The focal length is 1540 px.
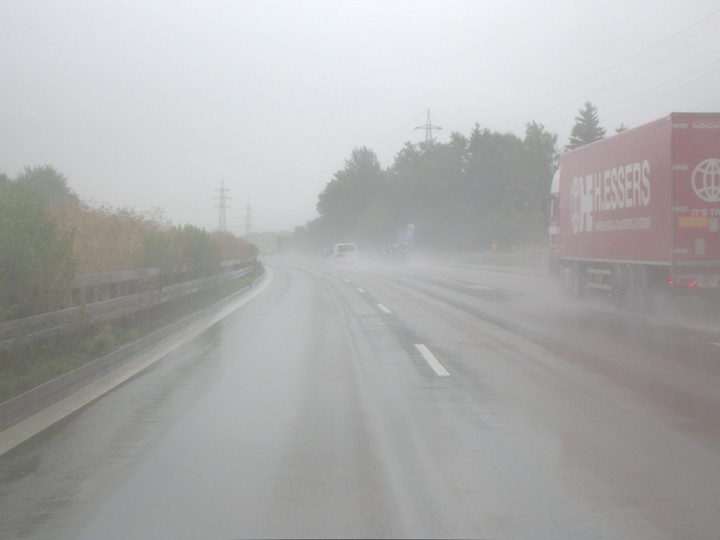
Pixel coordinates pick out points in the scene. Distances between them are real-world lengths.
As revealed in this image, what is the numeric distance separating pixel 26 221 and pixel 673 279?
14528mm

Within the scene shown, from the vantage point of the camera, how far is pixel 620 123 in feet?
94.0

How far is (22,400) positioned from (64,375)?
6.96 ft

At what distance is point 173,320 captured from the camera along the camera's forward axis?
94.1 feet

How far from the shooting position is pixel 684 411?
2853 centimetres

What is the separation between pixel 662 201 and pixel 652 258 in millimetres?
1056

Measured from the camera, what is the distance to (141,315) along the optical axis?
22259 millimetres

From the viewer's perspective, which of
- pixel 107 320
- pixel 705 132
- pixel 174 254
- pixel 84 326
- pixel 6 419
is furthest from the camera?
pixel 174 254

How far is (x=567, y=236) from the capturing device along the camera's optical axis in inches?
1139

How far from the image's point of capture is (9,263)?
14789 millimetres

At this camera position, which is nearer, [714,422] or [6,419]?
[6,419]

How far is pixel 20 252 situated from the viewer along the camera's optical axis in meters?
16.6

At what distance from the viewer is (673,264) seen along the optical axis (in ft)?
93.9

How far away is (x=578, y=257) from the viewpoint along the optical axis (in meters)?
28.9

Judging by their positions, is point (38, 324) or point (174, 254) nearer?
point (38, 324)

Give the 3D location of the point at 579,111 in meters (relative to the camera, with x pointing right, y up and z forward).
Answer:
(4.11, 2.95, 28.90)

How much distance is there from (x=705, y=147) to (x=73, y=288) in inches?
531

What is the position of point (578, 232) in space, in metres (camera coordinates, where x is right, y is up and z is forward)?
(4.09, 0.70, 28.83)

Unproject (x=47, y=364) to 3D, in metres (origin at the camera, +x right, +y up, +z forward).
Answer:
(-3.39, -1.02, 16.68)

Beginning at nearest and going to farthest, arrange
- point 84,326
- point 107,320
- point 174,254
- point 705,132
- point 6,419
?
1. point 6,419
2. point 84,326
3. point 107,320
4. point 705,132
5. point 174,254

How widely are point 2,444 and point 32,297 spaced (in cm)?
501

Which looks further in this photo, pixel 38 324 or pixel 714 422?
pixel 714 422

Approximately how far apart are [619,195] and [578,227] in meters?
0.98
